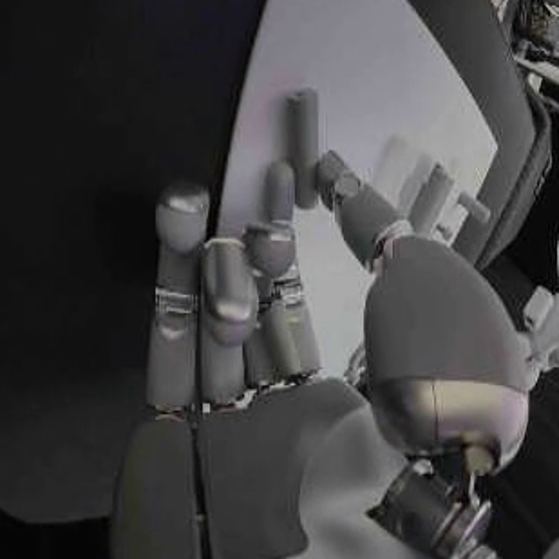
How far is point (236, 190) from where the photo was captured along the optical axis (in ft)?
0.405

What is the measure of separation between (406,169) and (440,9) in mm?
103

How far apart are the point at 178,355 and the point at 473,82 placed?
0.947ft

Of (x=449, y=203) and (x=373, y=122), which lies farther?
(x=449, y=203)

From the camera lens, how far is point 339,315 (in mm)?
248

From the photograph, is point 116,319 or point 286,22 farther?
point 116,319

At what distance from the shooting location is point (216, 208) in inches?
5.00

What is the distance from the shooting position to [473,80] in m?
0.150

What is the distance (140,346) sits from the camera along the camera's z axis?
0.156 metres

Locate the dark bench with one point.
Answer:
(96, 78)

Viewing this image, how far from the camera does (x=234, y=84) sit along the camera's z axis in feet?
0.312

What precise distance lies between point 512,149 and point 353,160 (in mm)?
456

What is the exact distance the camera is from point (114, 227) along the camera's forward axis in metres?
0.108

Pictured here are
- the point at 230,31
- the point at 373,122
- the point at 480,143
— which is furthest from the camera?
the point at 480,143

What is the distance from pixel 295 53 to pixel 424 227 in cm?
14.8

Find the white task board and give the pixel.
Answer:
(339, 44)

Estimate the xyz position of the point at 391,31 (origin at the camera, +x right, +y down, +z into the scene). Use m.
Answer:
(0.061, -0.115, 0.100)

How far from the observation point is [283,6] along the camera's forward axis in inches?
3.06

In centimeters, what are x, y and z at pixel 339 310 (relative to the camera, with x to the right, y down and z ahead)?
(6.0, 2.6, 24.2)
